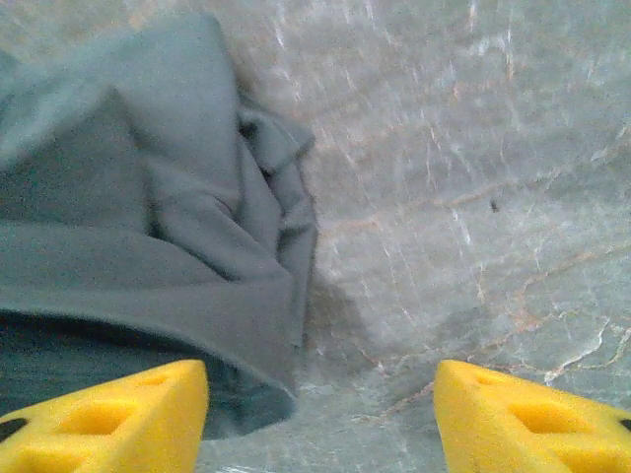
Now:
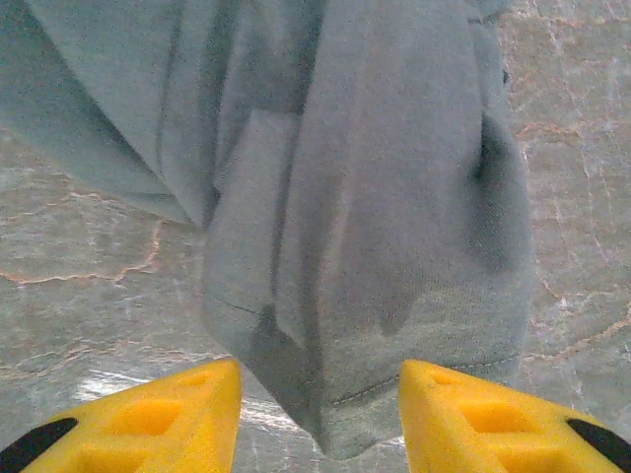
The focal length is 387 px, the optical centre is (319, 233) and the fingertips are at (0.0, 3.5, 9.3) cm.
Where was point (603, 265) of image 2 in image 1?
[412, 329]
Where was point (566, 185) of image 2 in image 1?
[370, 266]
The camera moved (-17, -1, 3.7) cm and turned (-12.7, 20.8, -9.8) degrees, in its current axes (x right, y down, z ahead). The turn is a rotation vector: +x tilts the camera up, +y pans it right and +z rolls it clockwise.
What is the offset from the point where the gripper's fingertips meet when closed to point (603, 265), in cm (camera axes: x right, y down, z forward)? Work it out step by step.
Match in image 1: (412, 329)
Lens distortion: small
Corrected for the turn = (412, 329) rotated by (12.7, -20.8, 9.8) degrees = (259, 242)
Parallax in x = 259 − 603 = -344 px
Pixels from centre = 259 − 319 = -60 px
Depth = (focal length × move right − pixels from centre × move ahead) / parallax = (387 × (-17) − (-60) × 3.7) / (-344) = (-6579 − (-222)) / (-344) = -6357 / (-344) = 18.5 cm
Right of the camera ≈ 13.8 cm
Down from the camera ≈ 1.6 cm
Offset = (right, down, depth) − fingertips = (13.8, 1.6, 18.5) − (0.0, 3.5, 9.3) = (13.8, -1.9, 9.2) cm
Is that point where the fingertips would close? no
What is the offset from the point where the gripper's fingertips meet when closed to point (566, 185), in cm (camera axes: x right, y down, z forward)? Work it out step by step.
Match in image 1: (370, 266)
Lens distortion: small
Corrected for the turn = (370, 266) rotated by (12.7, -20.8, 9.8) degrees = (229, 175)
Parallax in x = 229 − 566 = -337 px
Pixels from centre = 229 − 319 = -90 px
Depth = (focal length × move right − pixels from centre × move ahead) / parallax = (387 × (-17) − (-90) × 3.7) / (-337) = (-6579 − (-333)) / (-337) = -6246 / (-337) = 18.5 cm
Right of the camera ≈ 12.0 cm
Down from the camera ≈ -2.3 cm
Offset = (right, down, depth) − fingertips = (12.0, -2.3, 18.5) − (0.0, 3.5, 9.3) = (12.0, -5.8, 9.2) cm
Is that point where the fingertips would close? no
